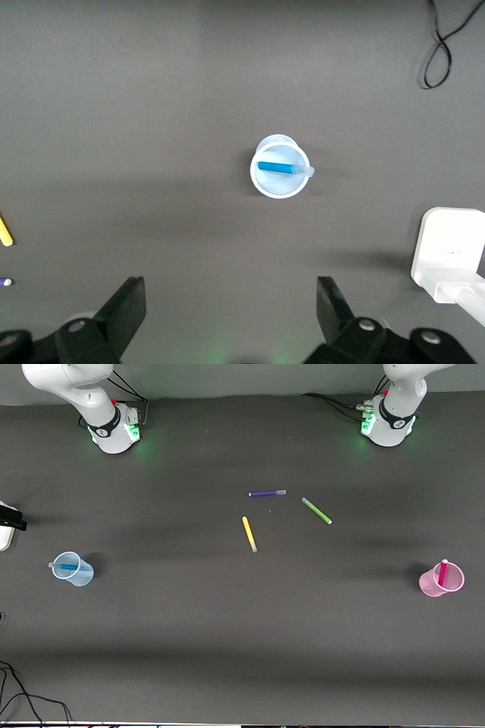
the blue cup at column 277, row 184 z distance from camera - 0.512 meters
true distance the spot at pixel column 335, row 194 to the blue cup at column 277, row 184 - 0.129 meters
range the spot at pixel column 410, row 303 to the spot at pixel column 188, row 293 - 0.474 meters
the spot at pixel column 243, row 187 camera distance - 0.564 meters
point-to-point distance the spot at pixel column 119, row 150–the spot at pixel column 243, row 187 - 0.245 meters
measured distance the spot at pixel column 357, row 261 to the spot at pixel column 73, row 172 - 0.594 meters
